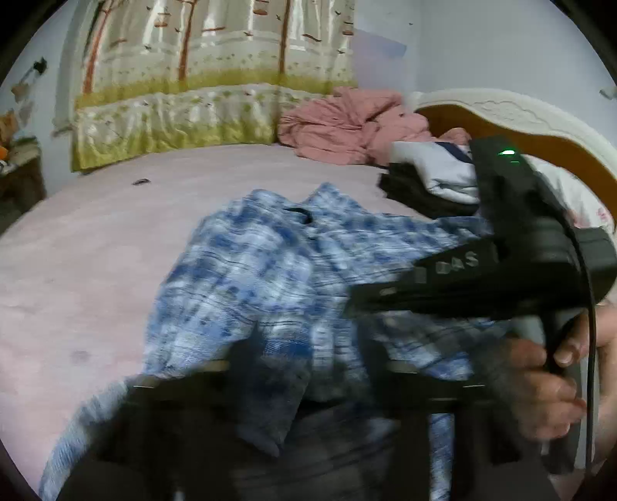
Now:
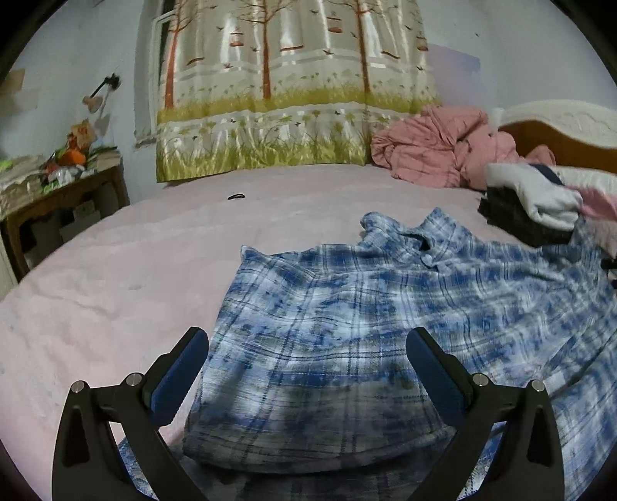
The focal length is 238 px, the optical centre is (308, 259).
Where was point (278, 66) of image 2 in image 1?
[197, 47]
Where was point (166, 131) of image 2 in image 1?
[81, 118]
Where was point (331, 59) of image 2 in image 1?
[250, 40]
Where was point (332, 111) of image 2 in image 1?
[243, 92]
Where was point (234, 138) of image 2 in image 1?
[145, 121]
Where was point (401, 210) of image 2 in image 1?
[293, 186]
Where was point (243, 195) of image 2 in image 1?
[148, 180]
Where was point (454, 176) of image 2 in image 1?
[360, 154]
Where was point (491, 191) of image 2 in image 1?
[392, 167]
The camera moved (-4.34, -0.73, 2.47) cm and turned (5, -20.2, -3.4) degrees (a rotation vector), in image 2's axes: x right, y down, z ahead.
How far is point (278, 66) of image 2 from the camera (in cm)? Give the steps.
Same point in image 1: (197, 47)
Lens distortion: too large to triangulate
Depth by eye: about 90.9 cm
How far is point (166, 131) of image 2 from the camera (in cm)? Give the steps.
Same point in image 1: (81, 118)
Lens distortion: too large to triangulate
Depth by eye: about 94.3 cm
